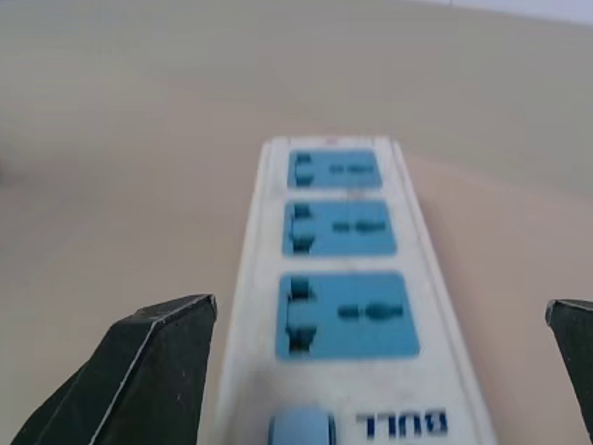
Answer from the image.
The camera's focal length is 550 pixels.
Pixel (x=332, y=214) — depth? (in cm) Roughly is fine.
About 19 centimeters.
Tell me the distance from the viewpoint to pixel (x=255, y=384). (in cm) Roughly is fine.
Depth: 12 centimeters.
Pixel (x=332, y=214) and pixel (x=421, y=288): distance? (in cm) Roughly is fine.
Approximately 5 centimeters.
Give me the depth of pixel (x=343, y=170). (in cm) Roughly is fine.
I'd say 22 centimeters.
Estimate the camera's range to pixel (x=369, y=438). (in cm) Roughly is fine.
I'd say 11 centimeters.
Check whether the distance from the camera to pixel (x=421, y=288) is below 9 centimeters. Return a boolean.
false
